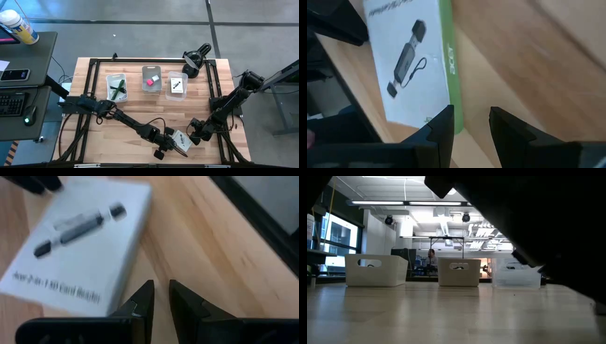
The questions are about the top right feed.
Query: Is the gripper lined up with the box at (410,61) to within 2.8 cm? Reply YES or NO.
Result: NO
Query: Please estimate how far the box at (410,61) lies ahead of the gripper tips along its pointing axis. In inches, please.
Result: Close to 1.2 in.
